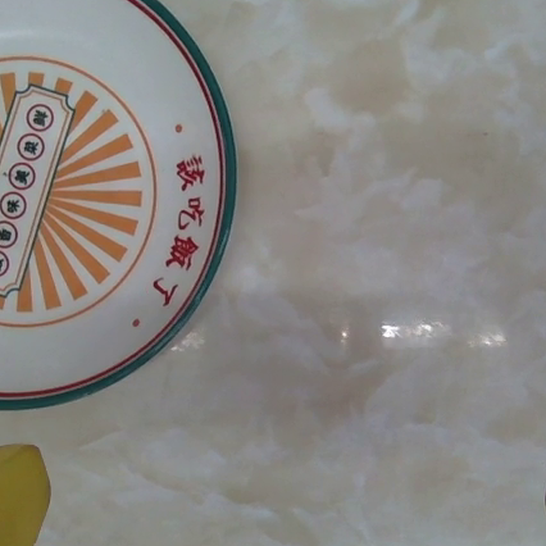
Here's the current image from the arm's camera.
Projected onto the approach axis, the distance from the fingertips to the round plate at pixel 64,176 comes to 16.5 centimetres.
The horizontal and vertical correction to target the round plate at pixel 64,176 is 11.0 centimetres left and 1.7 centimetres up.
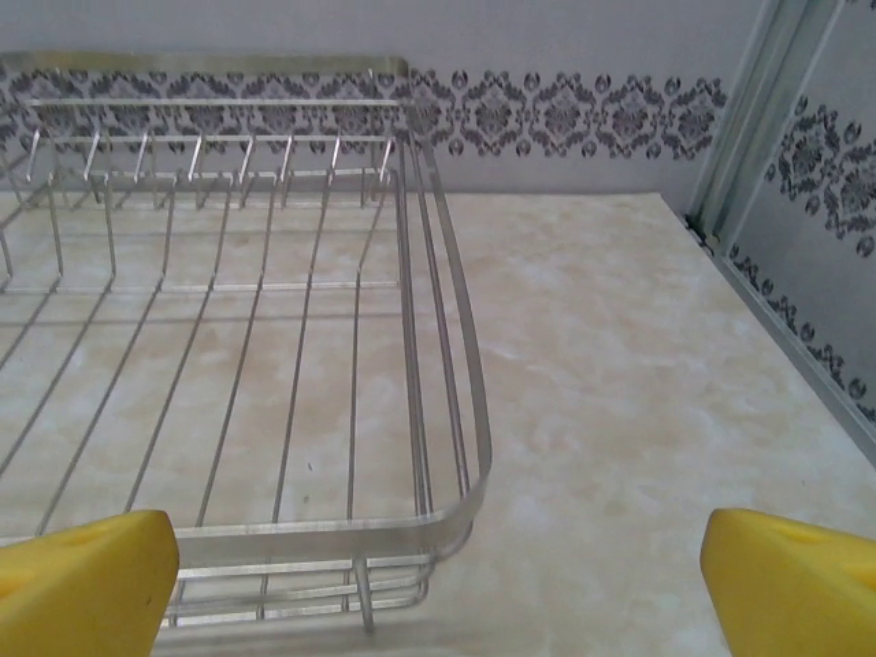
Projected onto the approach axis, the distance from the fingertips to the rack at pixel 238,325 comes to 24.3 centimetres.
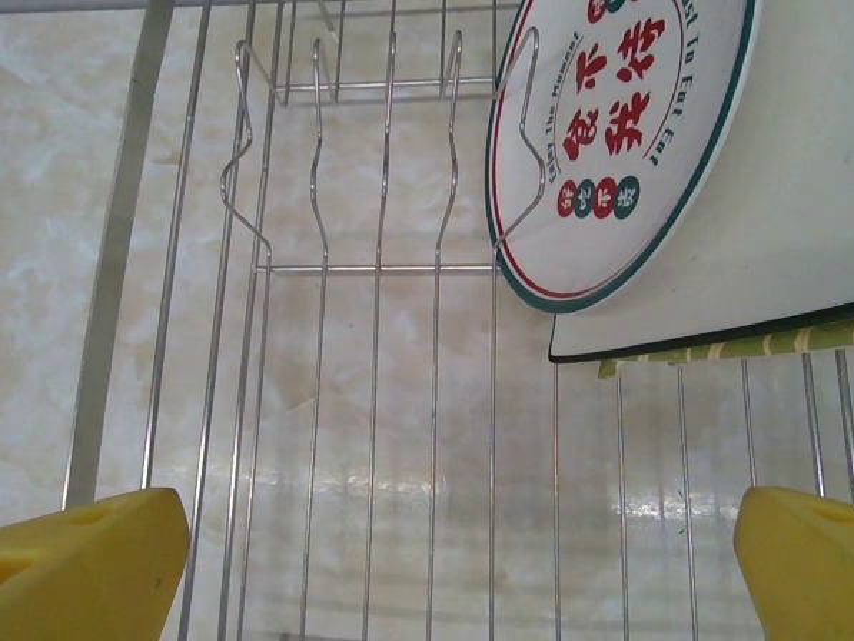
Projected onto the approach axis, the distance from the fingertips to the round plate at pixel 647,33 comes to 16.3 centimetres.
